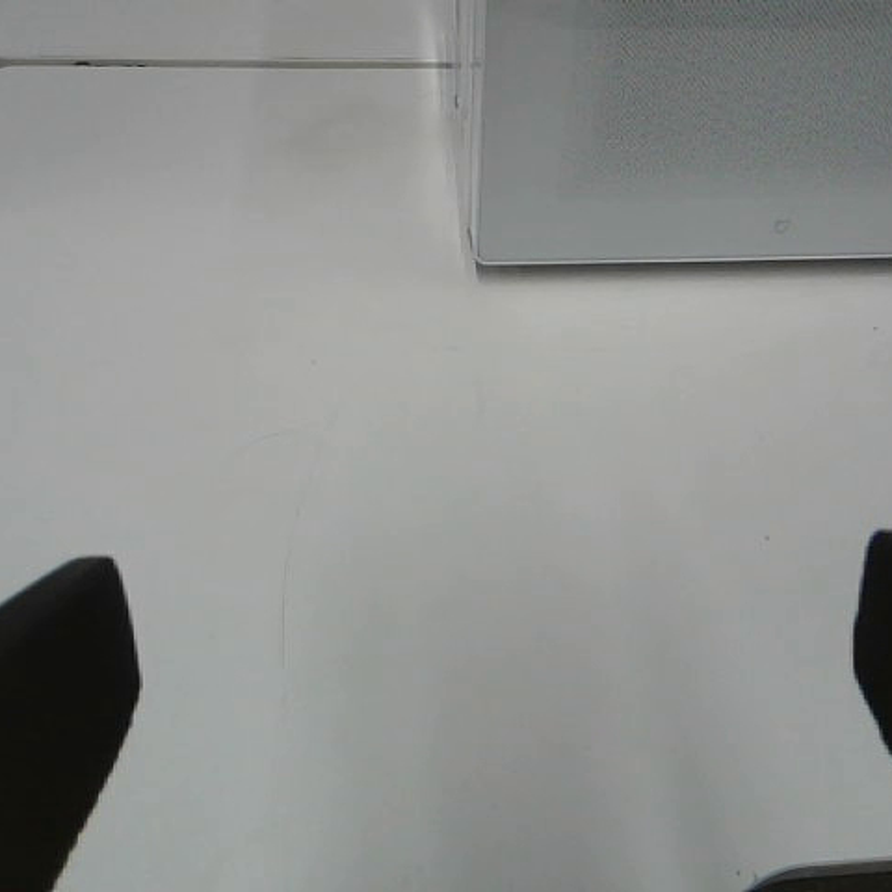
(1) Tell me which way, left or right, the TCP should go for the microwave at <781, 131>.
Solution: right
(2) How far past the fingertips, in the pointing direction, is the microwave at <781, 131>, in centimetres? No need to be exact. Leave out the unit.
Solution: 39
